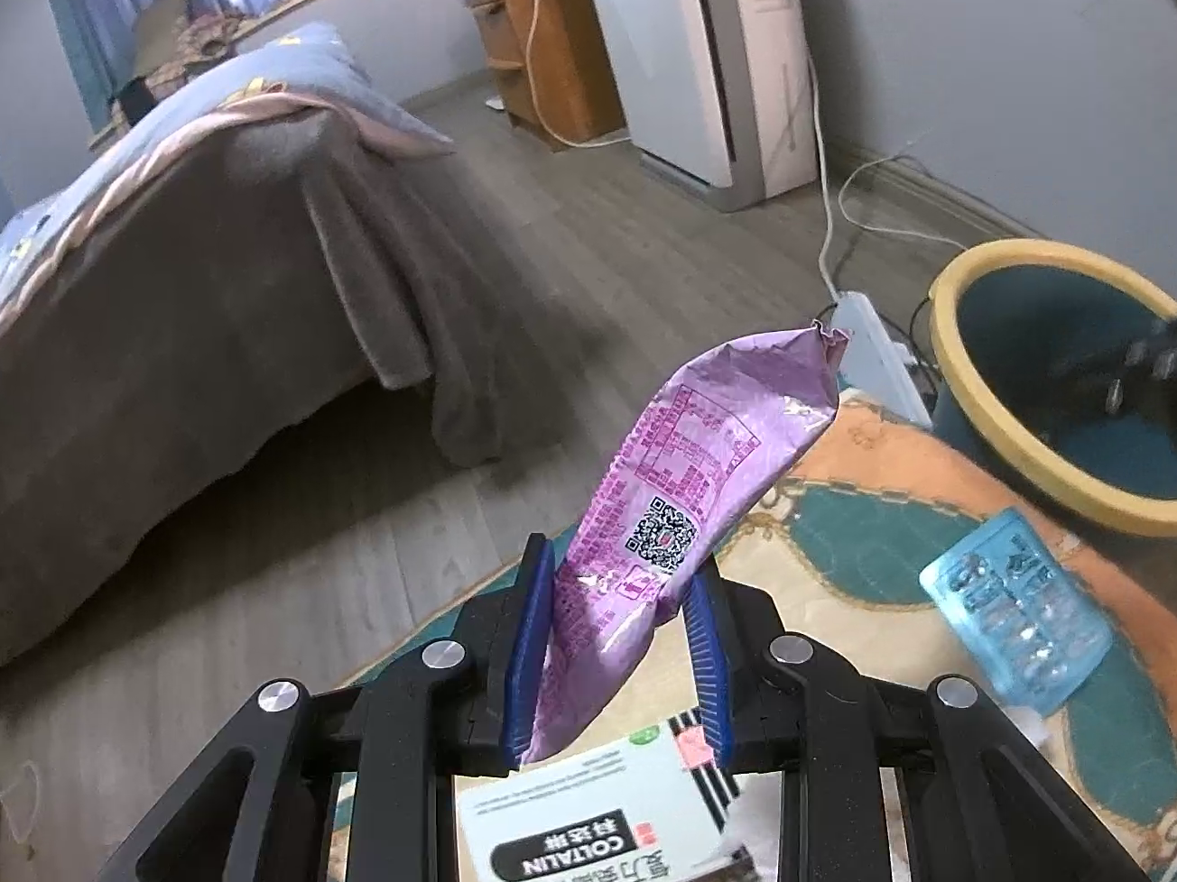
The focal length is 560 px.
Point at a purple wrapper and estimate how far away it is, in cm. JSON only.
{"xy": [746, 407], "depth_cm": 10.4}
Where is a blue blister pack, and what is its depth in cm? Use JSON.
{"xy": [972, 578], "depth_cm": 20.5}
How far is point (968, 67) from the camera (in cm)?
57.0
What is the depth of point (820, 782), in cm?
4.8
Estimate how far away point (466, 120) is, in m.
1.933
